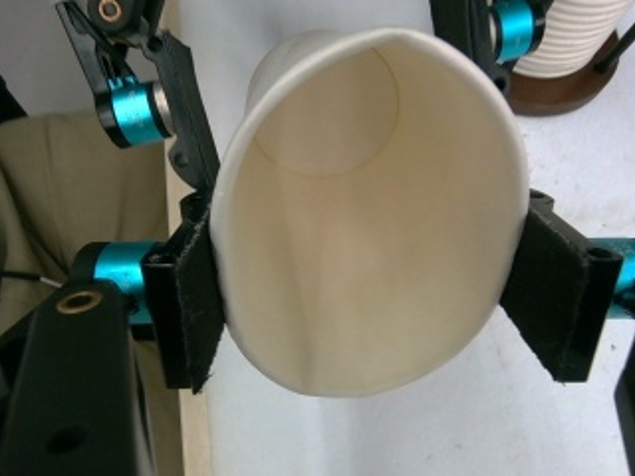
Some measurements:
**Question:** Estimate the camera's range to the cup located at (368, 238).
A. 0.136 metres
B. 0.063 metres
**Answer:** A

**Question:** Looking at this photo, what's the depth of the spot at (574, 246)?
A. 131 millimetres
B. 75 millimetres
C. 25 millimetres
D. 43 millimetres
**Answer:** B

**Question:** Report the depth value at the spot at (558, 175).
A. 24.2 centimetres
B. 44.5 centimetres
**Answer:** A

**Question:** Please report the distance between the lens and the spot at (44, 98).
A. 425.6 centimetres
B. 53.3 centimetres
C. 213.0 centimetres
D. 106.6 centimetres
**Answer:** D

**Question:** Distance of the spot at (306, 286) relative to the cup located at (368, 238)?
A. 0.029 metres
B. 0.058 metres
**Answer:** A

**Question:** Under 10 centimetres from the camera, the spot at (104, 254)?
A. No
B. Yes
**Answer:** B

